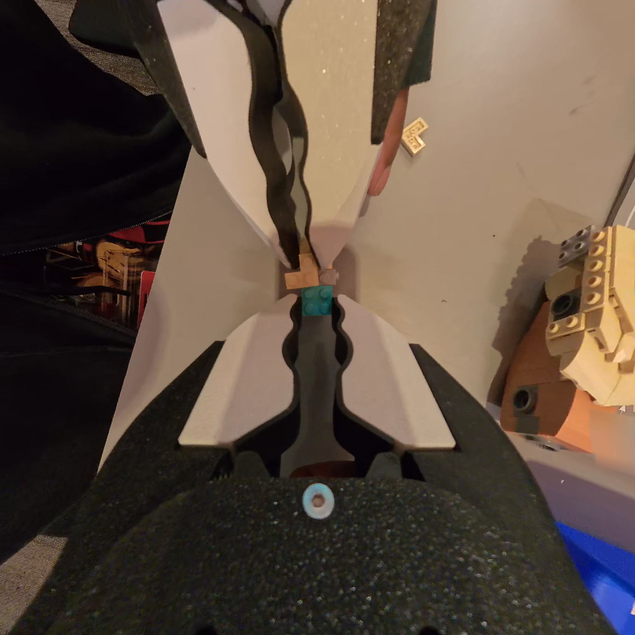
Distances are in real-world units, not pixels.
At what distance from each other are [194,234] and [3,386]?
137 mm

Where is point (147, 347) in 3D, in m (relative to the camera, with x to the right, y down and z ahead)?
(-0.109, 0.019, 0.171)

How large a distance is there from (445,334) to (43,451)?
262 mm

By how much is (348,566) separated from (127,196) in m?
0.273

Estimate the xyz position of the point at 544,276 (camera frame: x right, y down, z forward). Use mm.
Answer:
(132, -23, 154)

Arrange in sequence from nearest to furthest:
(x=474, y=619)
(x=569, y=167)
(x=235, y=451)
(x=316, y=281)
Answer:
(x=474, y=619) < (x=235, y=451) < (x=316, y=281) < (x=569, y=167)

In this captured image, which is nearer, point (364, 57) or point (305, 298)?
point (364, 57)

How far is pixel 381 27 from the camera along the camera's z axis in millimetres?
69

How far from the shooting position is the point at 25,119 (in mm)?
150

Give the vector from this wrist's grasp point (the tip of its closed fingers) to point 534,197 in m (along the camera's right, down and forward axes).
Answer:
(0.128, -0.061, 0.013)

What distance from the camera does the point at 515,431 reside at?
12.9cm

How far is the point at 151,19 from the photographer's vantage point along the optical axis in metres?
0.081

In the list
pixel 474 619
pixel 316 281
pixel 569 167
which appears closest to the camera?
pixel 474 619

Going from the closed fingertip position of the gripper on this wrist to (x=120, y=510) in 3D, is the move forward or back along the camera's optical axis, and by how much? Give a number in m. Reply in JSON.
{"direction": "back", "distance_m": 0.093}

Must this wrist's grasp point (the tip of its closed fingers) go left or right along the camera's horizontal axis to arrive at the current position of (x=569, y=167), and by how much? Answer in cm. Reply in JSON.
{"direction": "right", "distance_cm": 14.7}

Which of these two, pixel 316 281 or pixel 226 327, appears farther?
pixel 226 327

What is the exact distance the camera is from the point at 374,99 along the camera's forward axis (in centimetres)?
7.8

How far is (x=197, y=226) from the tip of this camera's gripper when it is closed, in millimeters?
97

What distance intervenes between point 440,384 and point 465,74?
19.7cm

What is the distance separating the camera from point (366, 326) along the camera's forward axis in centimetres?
10.3

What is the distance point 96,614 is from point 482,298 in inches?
7.20

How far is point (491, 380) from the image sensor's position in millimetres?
154

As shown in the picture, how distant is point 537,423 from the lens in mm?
119

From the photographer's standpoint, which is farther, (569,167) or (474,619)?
(569,167)

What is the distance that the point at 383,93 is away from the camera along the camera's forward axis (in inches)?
3.01

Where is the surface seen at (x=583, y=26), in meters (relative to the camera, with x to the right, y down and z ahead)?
(0.159, -0.173, 0.159)

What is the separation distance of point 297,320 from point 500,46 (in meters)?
0.210
